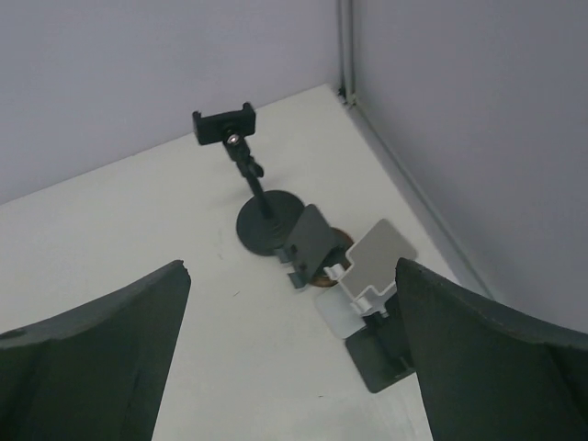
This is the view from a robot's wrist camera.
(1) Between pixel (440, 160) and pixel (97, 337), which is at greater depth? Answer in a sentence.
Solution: Pixel (440, 160) is deeper.
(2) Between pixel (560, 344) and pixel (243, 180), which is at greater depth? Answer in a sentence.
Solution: Pixel (243, 180) is deeper.
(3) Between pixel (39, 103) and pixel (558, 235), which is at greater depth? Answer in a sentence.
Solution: Pixel (39, 103) is deeper.
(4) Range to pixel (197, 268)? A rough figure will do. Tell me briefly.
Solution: Looks like 0.54 meters.
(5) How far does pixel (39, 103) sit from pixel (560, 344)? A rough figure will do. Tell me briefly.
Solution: Best guess: 0.71 meters.
